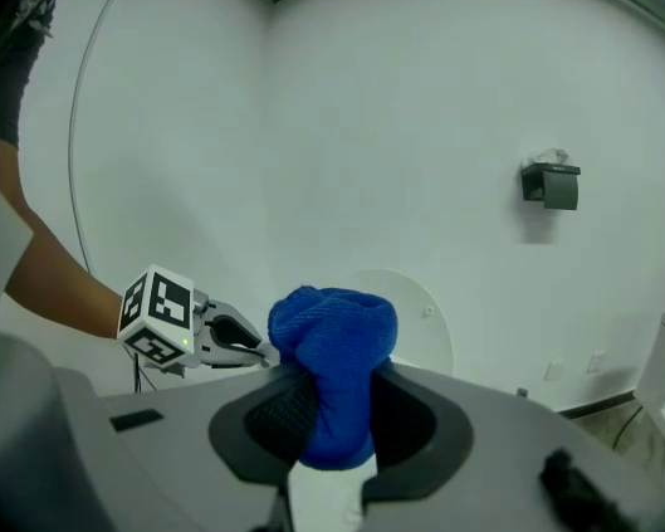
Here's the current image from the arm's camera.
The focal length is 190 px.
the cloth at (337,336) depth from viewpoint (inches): 3.1
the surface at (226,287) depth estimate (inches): 28.2
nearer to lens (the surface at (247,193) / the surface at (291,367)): surface at (291,367)
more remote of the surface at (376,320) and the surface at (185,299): surface at (185,299)
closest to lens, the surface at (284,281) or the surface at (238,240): surface at (238,240)
